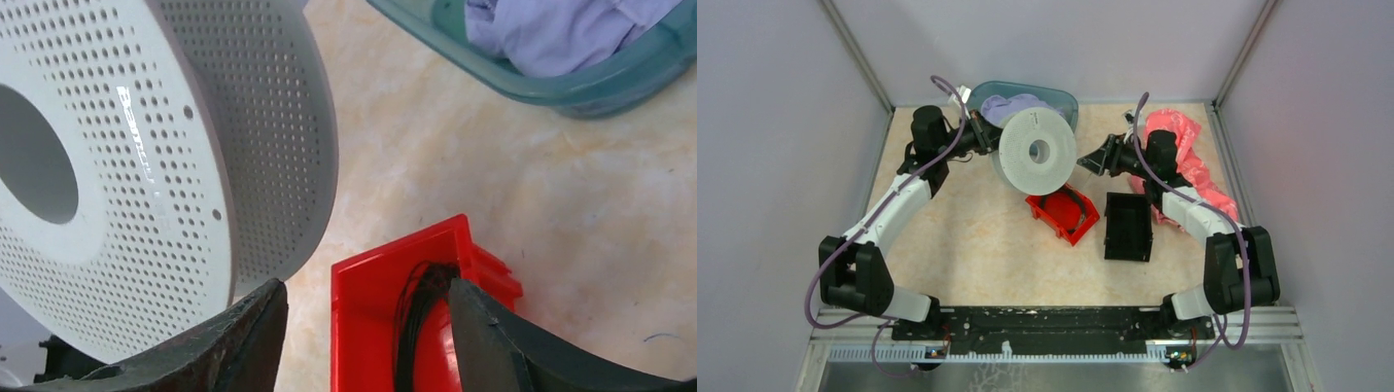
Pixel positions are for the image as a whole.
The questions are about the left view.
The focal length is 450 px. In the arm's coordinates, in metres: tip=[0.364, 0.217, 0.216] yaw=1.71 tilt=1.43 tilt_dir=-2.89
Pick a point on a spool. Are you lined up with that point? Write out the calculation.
Spool: pixel (151, 160)
Spot straight below the gripper: (564, 377)
Offset right in the picture ~ -0.032 m
Offset up in the picture ~ 0.028 m
Picture right, in the arm's axes = (cos(yaw), sin(yaw)) = (cos(1.71), sin(1.71)) = (-0.139, 0.990)
Picture up, in the arm's axes = (-sin(yaw), cos(yaw)) = (-0.990, -0.139)
Move = offset right * picture right + offset up * picture up = -0.032 * (-0.139, 0.990) + 0.028 * (-0.990, -0.139) = (-0.023, -0.036) m
Target = tip + move = (0.364, 0.217) + (-0.023, -0.036) = (0.341, 0.181) m
Length of the move = sqrt((-0.023)**2 + (-0.036)**2) = 0.043 m
Lined up (within 0.02 m)? 0.043 >= 0.02, so no
